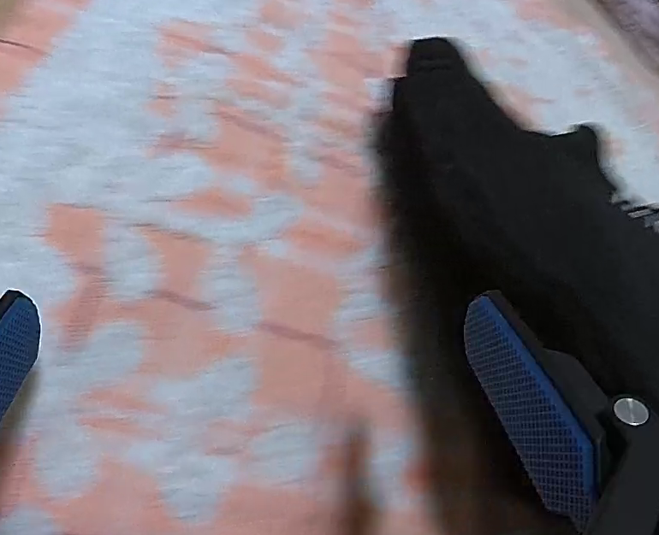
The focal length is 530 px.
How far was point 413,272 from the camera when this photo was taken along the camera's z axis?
8.13 inches

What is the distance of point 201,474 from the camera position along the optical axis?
13.6cm

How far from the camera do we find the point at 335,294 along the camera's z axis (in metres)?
0.184

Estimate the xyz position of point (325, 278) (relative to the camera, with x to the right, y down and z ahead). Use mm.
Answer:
(-1, 4, 184)

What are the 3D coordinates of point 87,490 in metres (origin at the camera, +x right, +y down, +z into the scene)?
(-0.058, 0.061, 0.118)

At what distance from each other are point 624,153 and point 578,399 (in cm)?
39.5

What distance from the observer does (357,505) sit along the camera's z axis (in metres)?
0.154

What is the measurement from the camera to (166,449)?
134 mm

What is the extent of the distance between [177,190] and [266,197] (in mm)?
33

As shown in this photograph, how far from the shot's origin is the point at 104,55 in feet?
0.574

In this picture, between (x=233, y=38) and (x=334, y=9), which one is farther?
(x=334, y=9)

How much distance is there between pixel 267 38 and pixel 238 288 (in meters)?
0.129

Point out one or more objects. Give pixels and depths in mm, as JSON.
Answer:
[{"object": "peach-and-white blanket", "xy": [111, 141], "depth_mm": 162}]

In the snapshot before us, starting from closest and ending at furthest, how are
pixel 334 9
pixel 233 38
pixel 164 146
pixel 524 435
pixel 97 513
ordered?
1. pixel 524 435
2. pixel 97 513
3. pixel 164 146
4. pixel 233 38
5. pixel 334 9

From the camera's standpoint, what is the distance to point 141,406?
5.33 inches

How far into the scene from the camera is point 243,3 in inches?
9.18

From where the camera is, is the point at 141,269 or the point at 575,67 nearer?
the point at 141,269

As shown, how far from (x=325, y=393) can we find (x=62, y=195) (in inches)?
4.06
